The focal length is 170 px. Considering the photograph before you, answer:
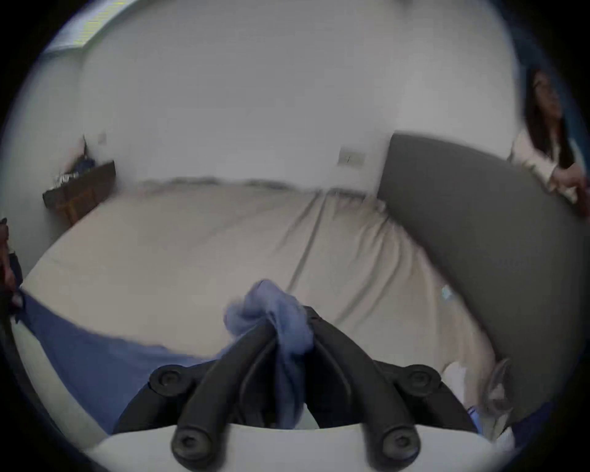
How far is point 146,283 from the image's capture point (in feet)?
1.18

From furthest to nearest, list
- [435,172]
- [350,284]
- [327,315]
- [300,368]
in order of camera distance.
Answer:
[435,172], [350,284], [327,315], [300,368]

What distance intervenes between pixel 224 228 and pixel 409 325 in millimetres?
682

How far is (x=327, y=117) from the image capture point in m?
0.91

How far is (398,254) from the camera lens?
605mm

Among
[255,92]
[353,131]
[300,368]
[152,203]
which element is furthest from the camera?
[353,131]

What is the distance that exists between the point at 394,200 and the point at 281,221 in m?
0.71

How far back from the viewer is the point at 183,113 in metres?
0.83

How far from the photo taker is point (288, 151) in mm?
1035

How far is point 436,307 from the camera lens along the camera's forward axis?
0.39m

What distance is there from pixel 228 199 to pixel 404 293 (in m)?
0.87

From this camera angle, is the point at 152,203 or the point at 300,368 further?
the point at 152,203

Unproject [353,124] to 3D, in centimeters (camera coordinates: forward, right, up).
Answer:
(92.5, 37.2, 70.9)

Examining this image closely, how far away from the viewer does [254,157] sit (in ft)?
3.44

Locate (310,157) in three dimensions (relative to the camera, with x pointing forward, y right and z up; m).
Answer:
(1.056, 0.099, 0.508)

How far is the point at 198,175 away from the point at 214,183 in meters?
0.20

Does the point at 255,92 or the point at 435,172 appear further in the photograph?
the point at 255,92

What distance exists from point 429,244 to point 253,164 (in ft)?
3.62

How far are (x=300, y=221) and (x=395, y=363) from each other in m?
0.61

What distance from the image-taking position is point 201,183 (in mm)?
1055

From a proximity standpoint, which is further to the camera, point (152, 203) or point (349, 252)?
point (152, 203)

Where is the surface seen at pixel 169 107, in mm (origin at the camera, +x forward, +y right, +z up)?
(782, -869, 895)

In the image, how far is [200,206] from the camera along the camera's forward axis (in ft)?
2.50
